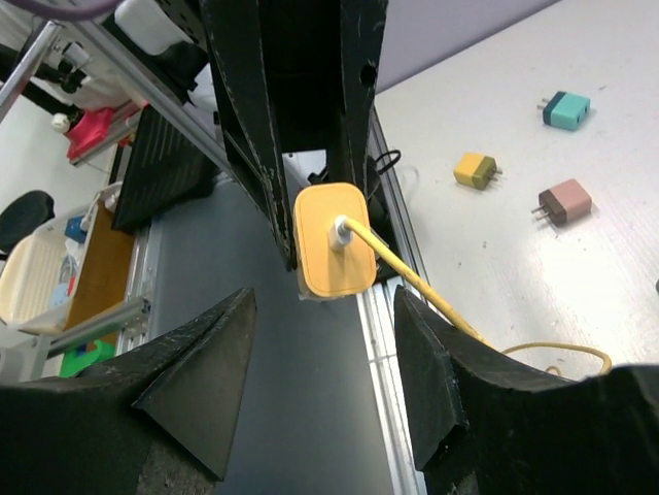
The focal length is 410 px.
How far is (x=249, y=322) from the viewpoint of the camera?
0.138 m

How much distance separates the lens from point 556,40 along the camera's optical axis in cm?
63.6

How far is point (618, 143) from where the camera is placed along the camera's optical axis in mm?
509

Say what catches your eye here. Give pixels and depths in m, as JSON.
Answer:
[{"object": "teal-and-black plug", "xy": [567, 108], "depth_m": 0.537}, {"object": "brown two-pin plug", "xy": [564, 202], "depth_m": 0.477}, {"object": "small yellow two-pin plug", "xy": [476, 169], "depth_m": 0.556}]

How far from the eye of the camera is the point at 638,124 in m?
0.509

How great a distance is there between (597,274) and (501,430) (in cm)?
47.9

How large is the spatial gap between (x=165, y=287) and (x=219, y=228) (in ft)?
0.510

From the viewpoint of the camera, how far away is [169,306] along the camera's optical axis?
75.0 cm

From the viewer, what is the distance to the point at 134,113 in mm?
1194

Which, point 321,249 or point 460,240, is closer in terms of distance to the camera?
point 321,249

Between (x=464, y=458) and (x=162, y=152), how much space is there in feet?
3.417

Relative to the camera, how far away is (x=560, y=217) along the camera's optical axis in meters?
0.482

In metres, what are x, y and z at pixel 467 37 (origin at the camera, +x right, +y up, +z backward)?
(0.232, 0.370, -0.714)

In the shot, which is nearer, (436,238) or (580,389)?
(580,389)

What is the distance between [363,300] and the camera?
22.25 inches

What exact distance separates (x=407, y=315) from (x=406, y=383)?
20mm

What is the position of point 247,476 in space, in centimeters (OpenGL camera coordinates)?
(-11.7, -30.0, -52.1)

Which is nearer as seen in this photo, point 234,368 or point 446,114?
point 234,368
